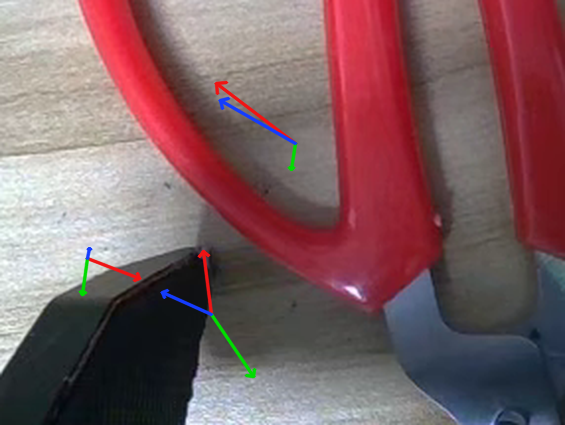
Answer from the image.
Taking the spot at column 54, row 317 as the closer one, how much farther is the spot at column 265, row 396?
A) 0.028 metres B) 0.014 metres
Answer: A
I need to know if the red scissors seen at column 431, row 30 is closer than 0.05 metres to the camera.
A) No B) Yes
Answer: A
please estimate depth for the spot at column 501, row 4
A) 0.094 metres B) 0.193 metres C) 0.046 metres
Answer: A
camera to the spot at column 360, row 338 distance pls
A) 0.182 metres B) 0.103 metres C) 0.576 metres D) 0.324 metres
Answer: B
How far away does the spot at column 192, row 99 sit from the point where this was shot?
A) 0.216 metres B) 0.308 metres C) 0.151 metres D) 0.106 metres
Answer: D
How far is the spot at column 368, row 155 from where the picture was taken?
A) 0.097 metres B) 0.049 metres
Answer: A
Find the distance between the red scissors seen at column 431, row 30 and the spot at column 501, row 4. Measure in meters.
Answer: 0.009 metres
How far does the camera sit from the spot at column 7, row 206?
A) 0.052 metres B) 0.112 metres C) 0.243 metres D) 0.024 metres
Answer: B
